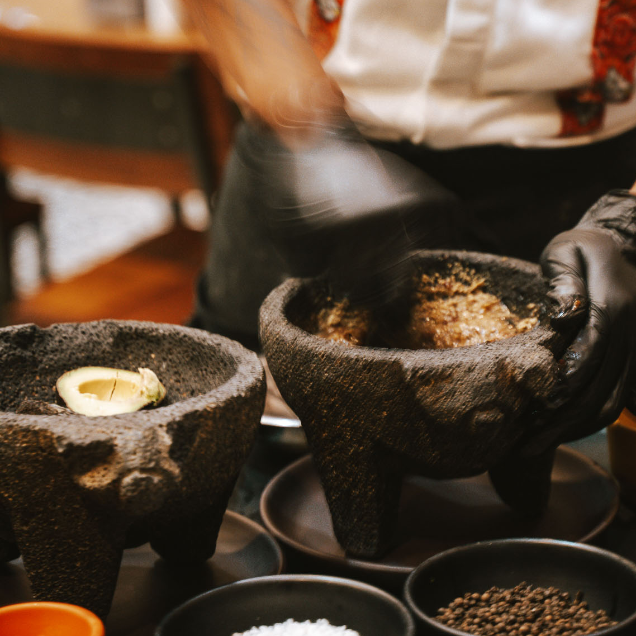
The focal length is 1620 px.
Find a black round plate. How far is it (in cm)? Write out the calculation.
Pixel: (438, 515)
Endpoints: (267, 525), (615, 502)
Apparent size = sqrt((615 - 267)**2 + (525 - 502)**2) = 349 px
True size ~ 22.0 cm
Depth = focal length * true size / apparent size = 1620 * 22.0 / 349 = 102.1 cm
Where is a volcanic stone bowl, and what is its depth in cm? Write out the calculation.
Pixel: (415, 400)
Endpoints: (301, 420), (557, 371)
Apparent size = sqrt((557 - 301)**2 + (420 - 371)**2) = 261 px
True size ~ 15.3 cm
Depth = focal length * true size / apparent size = 1620 * 15.3 / 261 = 95.0 cm
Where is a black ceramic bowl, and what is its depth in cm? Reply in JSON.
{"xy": [278, 609], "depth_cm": 89.4}
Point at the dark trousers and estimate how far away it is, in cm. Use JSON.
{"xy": [482, 216], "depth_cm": 124.0}
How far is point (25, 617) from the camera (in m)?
0.864
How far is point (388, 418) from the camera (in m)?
0.938
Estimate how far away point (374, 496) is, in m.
0.961
